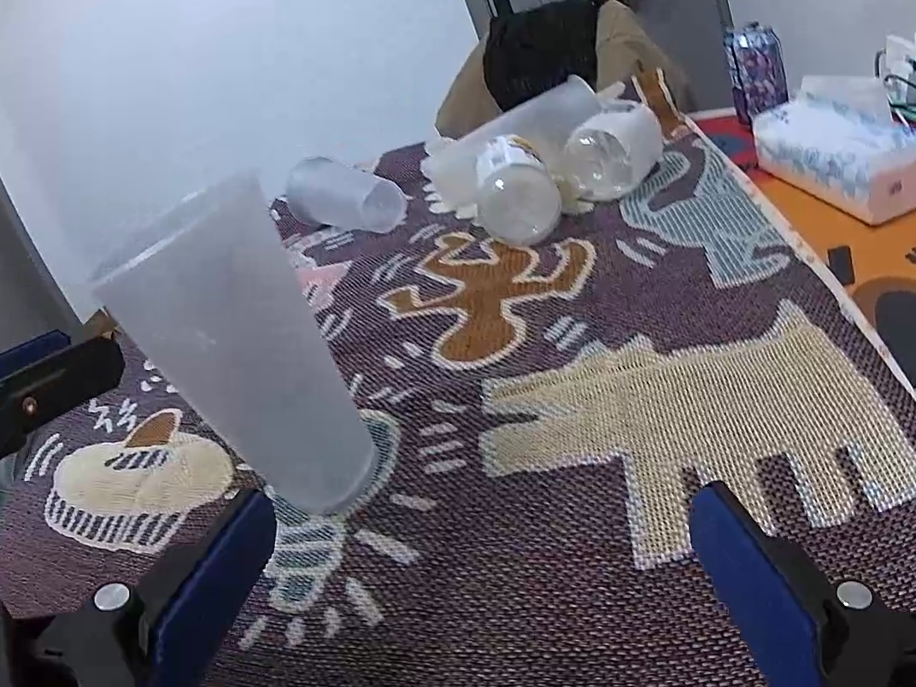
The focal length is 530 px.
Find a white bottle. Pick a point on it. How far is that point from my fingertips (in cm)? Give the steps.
Where the fingertips would meet: pixel (483, 481), depth ≈ 12.9 cm
White bottle: pixel (520, 199), depth ≈ 38.0 cm
Ahead = object depth - fingertip depth = 38.0 - 12.9 = 25.1 cm
Right of the fingertips ≈ 2.9 cm
Down from the fingertips ≈ -13.8 cm
Total distance = √(ahead² + right² + down²) = √(25.1² + 2.9² + (-13.8)²) = 28.8 cm
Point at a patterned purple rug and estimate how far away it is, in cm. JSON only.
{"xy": [502, 659], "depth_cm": 15.9}
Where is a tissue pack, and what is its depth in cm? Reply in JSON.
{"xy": [866, 165], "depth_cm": 26.7}
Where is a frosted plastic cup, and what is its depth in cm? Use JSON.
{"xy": [202, 288], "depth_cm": 16.1}
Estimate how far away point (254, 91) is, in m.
1.733
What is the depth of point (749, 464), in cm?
18.6
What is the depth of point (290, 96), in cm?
174.4
